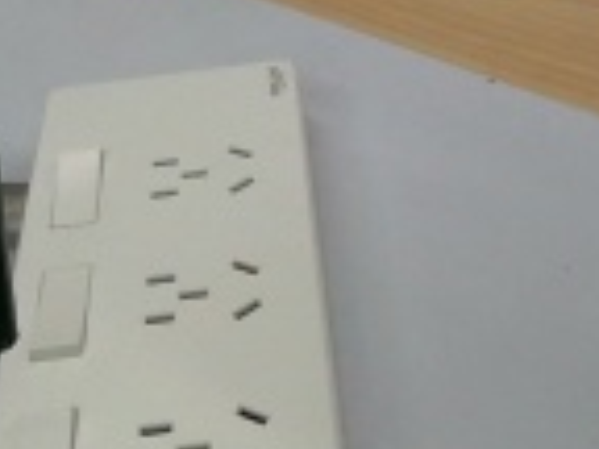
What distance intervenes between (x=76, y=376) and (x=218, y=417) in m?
0.039

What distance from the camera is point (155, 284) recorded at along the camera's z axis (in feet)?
0.820

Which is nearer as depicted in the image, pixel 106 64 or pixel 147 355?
pixel 147 355

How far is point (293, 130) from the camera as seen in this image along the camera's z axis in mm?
282

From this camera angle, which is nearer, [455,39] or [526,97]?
[526,97]

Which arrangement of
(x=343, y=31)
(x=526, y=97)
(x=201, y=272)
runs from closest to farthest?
(x=201, y=272) < (x=526, y=97) < (x=343, y=31)

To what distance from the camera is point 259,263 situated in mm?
251

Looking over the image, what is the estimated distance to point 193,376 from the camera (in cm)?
23.1

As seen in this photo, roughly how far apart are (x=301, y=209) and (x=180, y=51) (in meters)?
0.119

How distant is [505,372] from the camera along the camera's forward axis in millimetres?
251

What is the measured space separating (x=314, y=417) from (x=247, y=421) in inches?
0.63

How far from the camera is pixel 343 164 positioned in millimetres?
305

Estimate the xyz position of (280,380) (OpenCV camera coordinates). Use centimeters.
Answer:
(-0.4, 3.8, 22.8)

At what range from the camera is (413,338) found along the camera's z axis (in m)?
0.260

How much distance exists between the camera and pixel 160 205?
0.878 feet

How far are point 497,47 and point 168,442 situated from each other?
22.1cm

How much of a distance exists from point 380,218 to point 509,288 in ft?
0.153

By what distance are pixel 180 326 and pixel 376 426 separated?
0.058 m

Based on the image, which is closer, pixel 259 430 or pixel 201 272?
pixel 259 430

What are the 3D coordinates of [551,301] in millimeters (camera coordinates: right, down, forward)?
(73, 22, 263)

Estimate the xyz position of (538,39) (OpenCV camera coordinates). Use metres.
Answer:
(0.100, -0.077, 0.367)

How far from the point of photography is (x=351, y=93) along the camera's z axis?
1.073 feet

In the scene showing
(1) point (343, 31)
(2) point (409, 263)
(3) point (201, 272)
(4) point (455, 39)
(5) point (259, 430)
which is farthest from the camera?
(4) point (455, 39)
